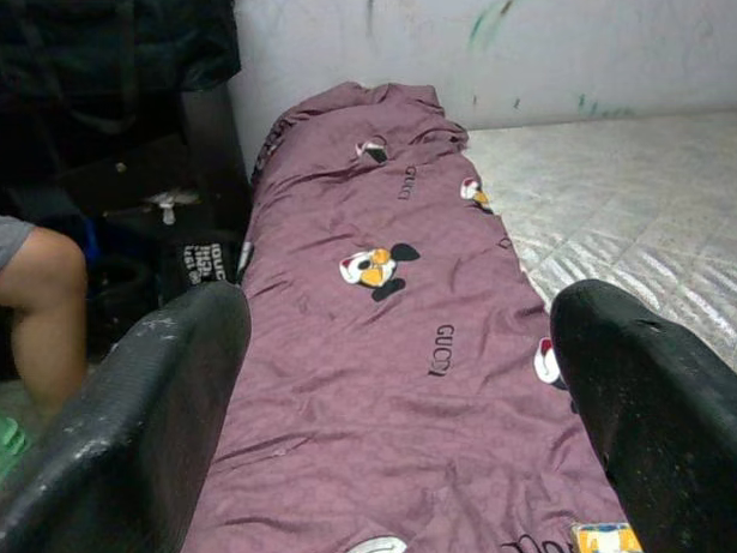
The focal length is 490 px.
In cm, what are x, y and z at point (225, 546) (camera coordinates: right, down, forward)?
(-12.9, 24.5, 43.9)

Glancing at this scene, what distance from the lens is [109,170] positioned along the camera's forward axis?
1033 millimetres

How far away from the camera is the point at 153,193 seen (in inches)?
42.38

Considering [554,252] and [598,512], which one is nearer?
[598,512]

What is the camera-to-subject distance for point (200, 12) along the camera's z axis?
35.38 inches

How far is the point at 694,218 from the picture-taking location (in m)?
0.88

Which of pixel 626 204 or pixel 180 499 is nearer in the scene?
pixel 180 499

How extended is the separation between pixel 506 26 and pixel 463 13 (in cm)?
12.1

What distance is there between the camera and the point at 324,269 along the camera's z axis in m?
0.81

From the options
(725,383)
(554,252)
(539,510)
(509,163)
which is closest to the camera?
(725,383)

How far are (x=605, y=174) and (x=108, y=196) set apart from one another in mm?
1094

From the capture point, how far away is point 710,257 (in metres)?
0.78

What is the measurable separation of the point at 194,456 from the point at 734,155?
4.558 feet

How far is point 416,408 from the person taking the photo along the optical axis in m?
0.54

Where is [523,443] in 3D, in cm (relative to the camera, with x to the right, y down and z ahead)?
(15.7, 16.9, 49.0)

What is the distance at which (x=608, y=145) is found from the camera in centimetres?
121.8

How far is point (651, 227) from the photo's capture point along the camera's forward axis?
0.87 metres

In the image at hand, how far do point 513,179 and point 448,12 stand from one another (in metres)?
0.50

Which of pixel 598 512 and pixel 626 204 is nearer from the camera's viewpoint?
pixel 598 512

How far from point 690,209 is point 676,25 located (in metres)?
0.68

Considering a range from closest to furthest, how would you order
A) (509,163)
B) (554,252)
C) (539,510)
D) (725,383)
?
1. (725,383)
2. (539,510)
3. (554,252)
4. (509,163)

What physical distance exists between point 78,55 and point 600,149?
1.15m

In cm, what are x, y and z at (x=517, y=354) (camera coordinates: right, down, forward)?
(18.3, 9.6, 59.8)
